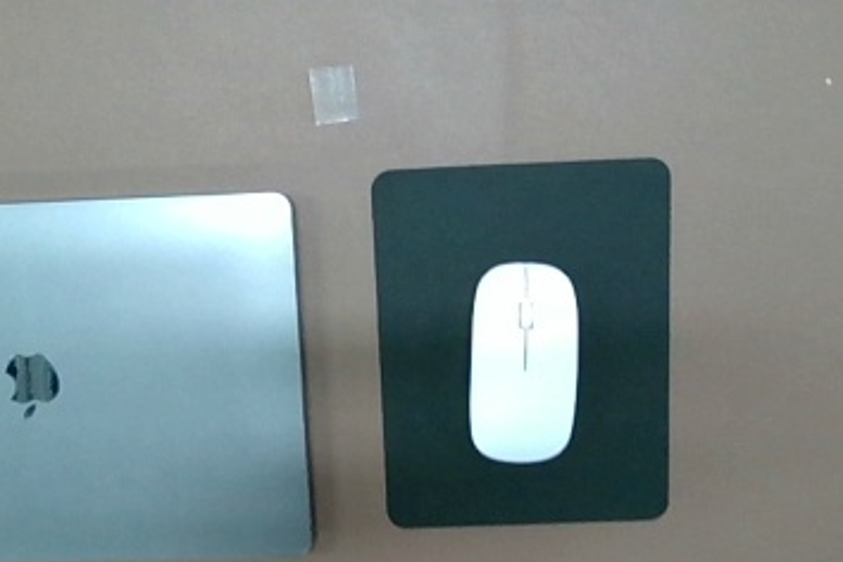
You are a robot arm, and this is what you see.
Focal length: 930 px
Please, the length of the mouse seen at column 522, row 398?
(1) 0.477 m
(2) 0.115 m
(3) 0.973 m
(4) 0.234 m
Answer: 2
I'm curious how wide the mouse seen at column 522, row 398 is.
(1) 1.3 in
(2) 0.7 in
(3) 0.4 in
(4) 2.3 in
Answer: 4
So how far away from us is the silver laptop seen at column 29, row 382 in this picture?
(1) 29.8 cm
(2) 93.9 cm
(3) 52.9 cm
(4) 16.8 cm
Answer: 3
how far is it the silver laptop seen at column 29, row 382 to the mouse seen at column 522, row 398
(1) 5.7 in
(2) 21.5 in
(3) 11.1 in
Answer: 3
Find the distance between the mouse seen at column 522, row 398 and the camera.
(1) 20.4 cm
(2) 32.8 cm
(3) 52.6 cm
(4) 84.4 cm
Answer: 3
